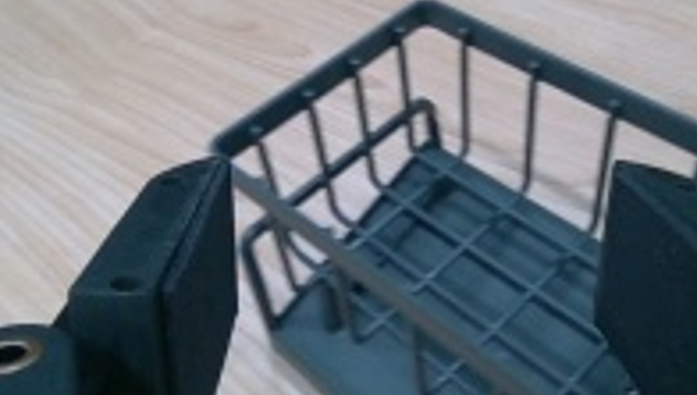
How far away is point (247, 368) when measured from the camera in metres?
0.285

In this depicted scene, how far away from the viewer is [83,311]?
2.74 inches

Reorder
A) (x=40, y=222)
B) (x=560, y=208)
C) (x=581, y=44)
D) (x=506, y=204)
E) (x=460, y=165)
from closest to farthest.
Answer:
(x=506, y=204), (x=460, y=165), (x=560, y=208), (x=40, y=222), (x=581, y=44)

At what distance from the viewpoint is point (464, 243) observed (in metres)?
0.253

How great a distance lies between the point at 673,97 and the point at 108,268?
1.075 feet

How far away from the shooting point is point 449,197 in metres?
0.276

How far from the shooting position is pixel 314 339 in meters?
0.269

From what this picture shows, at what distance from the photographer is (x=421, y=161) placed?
11.17 inches

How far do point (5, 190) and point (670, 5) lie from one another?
342mm

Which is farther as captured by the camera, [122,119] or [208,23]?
[208,23]

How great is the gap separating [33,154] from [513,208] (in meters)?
0.245

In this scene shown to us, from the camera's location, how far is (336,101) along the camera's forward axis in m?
0.379

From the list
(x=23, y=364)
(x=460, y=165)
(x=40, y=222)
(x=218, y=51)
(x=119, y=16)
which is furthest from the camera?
(x=119, y=16)

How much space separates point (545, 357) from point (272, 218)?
0.312 feet

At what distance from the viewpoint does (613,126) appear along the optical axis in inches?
8.42

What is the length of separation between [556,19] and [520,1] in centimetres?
2.5

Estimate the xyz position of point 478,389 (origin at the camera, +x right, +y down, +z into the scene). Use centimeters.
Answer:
(4.1, 6.0, 24.2)

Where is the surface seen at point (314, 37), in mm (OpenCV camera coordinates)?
(-18, -86, 414)

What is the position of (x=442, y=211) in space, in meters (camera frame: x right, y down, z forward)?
(0.033, 0.005, 0.275)

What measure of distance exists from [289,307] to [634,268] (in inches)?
7.67

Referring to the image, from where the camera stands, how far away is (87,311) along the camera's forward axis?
7.0cm

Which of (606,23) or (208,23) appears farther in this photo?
(208,23)

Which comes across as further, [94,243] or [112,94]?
[112,94]
